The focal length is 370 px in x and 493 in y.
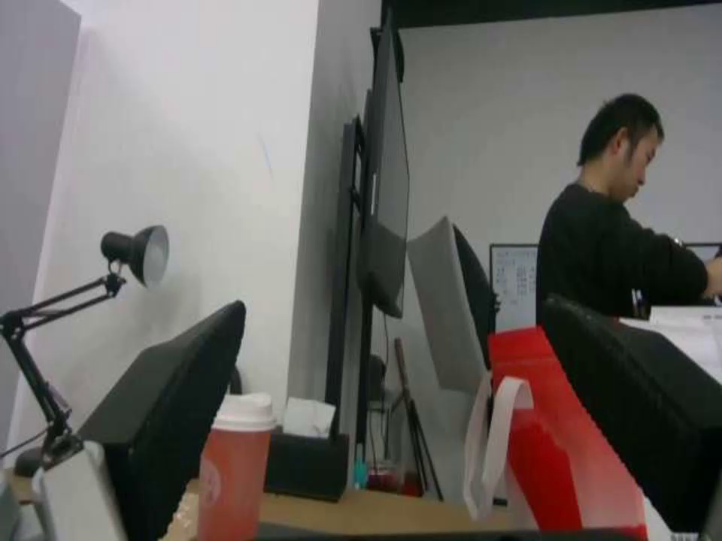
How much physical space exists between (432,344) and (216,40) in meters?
1.608

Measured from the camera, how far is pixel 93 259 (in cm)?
112.3

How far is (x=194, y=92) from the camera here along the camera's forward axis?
1132mm

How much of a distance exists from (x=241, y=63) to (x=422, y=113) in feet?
8.523

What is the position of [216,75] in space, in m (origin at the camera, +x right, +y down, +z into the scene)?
(-0.451, -0.460, 1.125)

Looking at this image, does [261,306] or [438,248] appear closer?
[261,306]

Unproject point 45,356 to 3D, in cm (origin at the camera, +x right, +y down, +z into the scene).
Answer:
(-96.8, 19.1, 111.0)

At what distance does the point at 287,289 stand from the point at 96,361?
2.010 feet

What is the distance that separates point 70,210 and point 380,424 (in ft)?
5.147

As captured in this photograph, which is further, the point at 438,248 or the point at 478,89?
the point at 478,89

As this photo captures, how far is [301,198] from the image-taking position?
1.031 metres

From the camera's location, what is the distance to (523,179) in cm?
315.9

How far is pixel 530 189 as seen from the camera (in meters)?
3.135

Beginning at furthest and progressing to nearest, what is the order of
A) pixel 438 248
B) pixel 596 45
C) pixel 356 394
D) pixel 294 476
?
pixel 596 45, pixel 438 248, pixel 356 394, pixel 294 476

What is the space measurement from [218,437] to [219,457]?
0.055 ft

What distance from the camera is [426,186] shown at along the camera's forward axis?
334.3 cm

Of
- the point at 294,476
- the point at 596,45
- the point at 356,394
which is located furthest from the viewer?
the point at 596,45

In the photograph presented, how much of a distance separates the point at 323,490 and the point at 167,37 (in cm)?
114.5

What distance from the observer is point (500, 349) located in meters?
0.404

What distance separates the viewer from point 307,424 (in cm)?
88.6

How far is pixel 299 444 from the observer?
828mm

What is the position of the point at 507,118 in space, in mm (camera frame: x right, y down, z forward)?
(1310, -1045, 3264)

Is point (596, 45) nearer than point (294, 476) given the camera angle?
No
